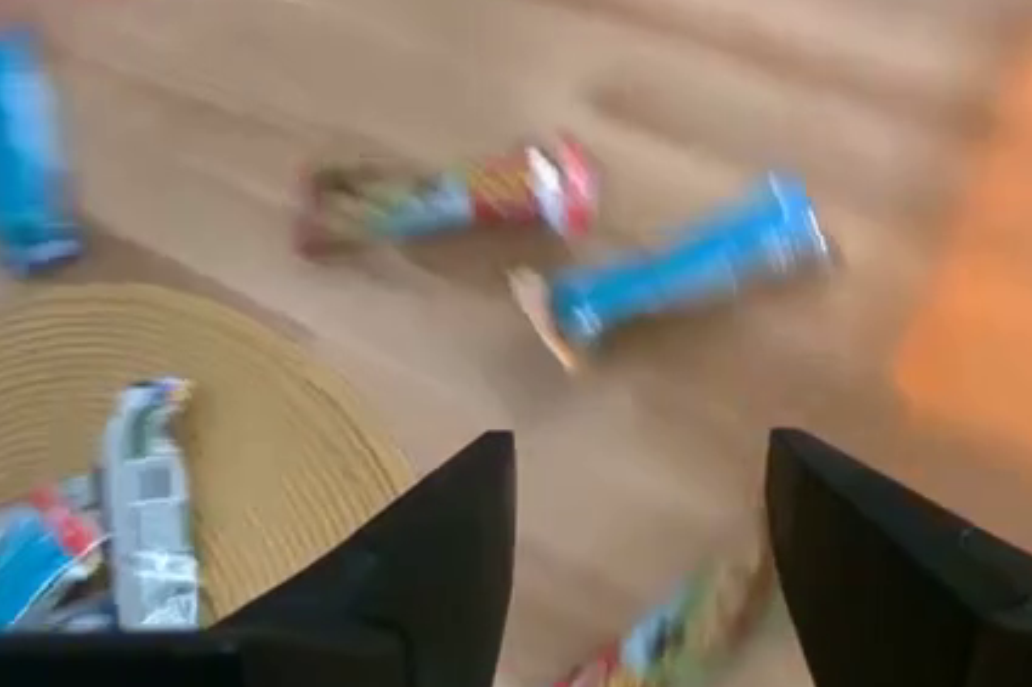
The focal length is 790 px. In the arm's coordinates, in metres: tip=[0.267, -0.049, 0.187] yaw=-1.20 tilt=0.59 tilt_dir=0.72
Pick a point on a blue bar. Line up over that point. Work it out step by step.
Blue bar: pixel (688, 270)
Going straight down, the gripper lands at: (711, 470)
Offset right in the image ≈ -0.005 m
Offset up in the image ≈ 0.076 m
Image right, in the arm's axes = (cos(yaw), sin(yaw)) = (cos(-1.20), sin(-1.20)) = (0.362, -0.932)
Image up, in the arm's axes = (-sin(yaw), cos(yaw)) = (0.932, 0.362)
Move = offset right × image right + offset up × image up = -0.005 × (0.362, -0.932) + 0.076 × (0.932, 0.362) = (0.069, 0.032) m
Target = tip + move = (0.267, -0.049) + (0.069, 0.032) = (0.336, -0.017) m
Distance to move = √(0.069² + 0.032²) = 0.076 m
Already lined up (within 0.02 m)? 0.076 ≥ 0.02, so no
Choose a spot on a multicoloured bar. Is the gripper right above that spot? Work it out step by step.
Multicoloured bar: pixel (627, 668)
Going straight down, the gripper lands at: (711, 470)
Offset right in the image ≈ -0.032 m
Offset up in the image ≈ -0.072 m
Image right, in the arm's axes = (cos(yaw), sin(yaw)) = (cos(-1.20), sin(-1.20)) = (0.362, -0.932)
Image up, in the arm's axes = (-sin(yaw), cos(yaw)) = (0.932, 0.362)
Move = offset right × image right + offset up × image up = -0.032 × (0.362, -0.932) + (-0.072) × (0.932, 0.362) = (-0.079, 0.004) m
Target = tip + move = (0.267, -0.049) + (-0.079, 0.004) = (0.188, -0.045) m
Distance to move = √((-0.079)² + 0.004²) = 0.079 m
Lined up (within 0.02 m)? 0.079 ≥ 0.02, so no
